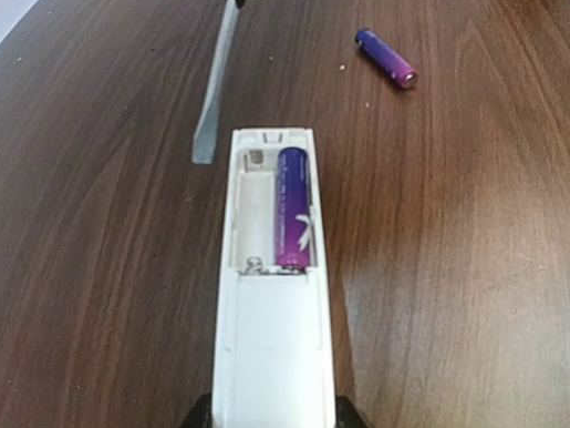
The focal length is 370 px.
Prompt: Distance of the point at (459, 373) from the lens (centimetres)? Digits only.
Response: 10.1

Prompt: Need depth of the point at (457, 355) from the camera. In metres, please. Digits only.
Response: 0.104

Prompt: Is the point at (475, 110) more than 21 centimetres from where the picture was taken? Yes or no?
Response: No

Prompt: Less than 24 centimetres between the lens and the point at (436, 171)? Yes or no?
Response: Yes

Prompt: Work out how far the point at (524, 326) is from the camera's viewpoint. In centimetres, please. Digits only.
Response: 10.1

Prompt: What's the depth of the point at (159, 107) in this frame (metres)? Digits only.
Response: 0.200

